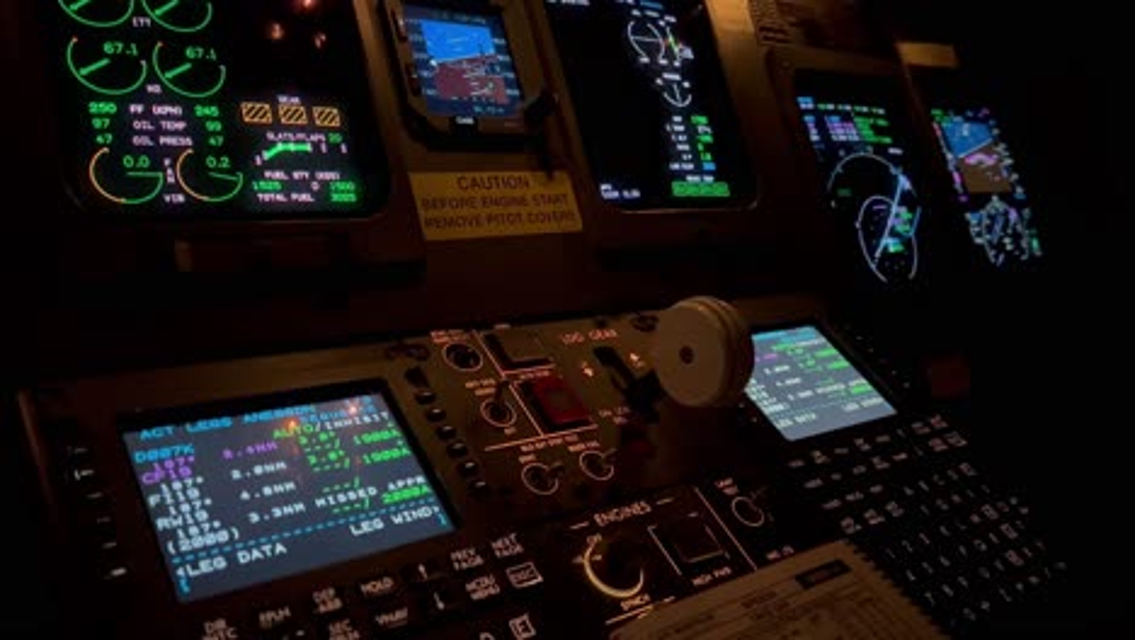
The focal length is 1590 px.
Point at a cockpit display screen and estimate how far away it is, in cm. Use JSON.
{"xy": [280, 488], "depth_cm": 59.8}
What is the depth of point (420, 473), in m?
0.63
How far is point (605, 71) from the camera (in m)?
0.83
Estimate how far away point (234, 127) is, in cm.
67.8
